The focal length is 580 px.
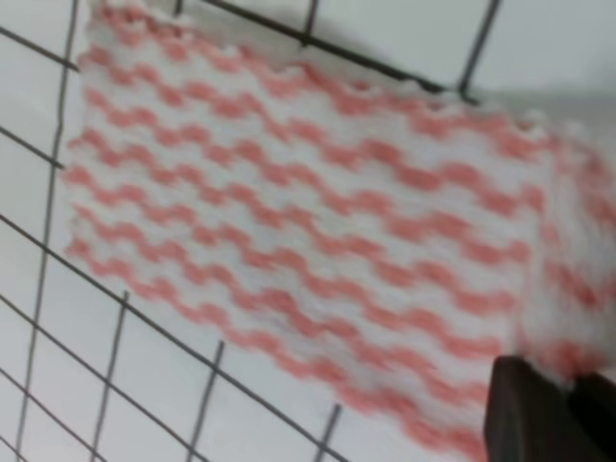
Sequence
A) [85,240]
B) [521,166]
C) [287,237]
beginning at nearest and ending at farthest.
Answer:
[521,166] → [287,237] → [85,240]

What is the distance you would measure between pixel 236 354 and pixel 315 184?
87 millimetres

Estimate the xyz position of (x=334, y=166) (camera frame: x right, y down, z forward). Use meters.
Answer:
(0.010, -0.023, 0.163)

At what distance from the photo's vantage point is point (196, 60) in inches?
7.68

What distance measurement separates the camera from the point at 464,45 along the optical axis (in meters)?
0.154

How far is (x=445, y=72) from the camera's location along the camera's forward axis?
6.22 inches

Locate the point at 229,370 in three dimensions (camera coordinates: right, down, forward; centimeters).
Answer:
(-2.6, 4.7, 22.6)

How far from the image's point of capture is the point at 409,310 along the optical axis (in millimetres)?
158

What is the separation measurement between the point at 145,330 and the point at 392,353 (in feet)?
0.392

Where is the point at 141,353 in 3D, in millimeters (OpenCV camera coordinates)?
(-66, 44, 247)

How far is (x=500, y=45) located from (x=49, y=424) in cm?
26.4

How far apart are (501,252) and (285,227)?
6.1 centimetres

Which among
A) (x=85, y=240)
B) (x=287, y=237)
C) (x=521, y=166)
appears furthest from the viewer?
(x=85, y=240)

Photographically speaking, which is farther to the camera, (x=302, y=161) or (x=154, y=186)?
(x=154, y=186)

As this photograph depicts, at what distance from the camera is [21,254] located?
0.269m

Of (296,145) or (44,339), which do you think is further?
(44,339)

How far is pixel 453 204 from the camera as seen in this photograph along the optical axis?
148 mm

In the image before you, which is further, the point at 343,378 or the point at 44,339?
the point at 44,339

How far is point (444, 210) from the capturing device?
0.488 feet

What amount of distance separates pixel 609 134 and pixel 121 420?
0.727ft

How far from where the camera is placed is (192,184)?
0.663 ft

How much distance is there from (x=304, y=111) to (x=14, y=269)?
0.563 ft

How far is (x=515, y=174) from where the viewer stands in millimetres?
140
